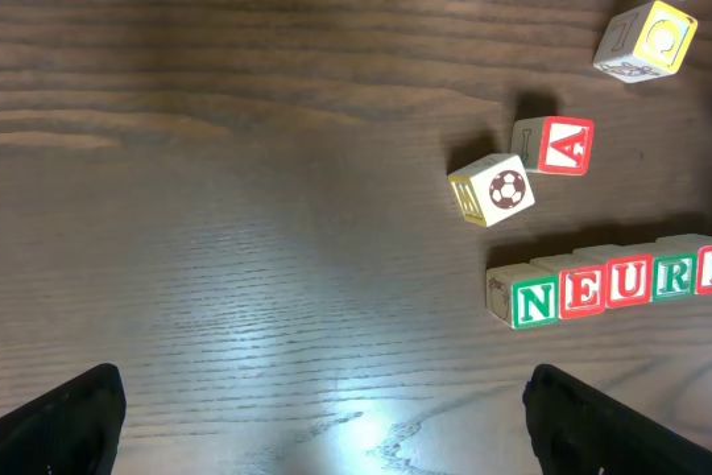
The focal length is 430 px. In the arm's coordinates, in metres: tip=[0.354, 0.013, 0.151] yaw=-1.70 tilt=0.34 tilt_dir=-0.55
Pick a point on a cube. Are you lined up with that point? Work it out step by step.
Cube: pixel (648, 38)
Going straight down, the gripper lands at: (280, 256)
Error right in the image ~ 0.195 m
Error up in the image ~ 0.122 m
Image right, in the arm's axes = (cos(yaw), sin(yaw)) = (cos(-1.70), sin(-1.70)) = (-0.129, -0.992)
Image up, in the arm's axes = (-sin(yaw), cos(yaw)) = (0.992, -0.129)
Move = error right * image right + error up * image up = 0.195 * (-0.129, -0.992) + 0.122 * (0.992, -0.129) = (0.096, -0.209) m
Target = tip + move = (0.354, 0.013) + (0.096, -0.209) = (0.450, -0.196) m
Length of the move = sqrt(0.096**2 + (-0.209)**2) = 0.230 m
Lined up (within 0.02 m)? 0.230 >= 0.02, so no
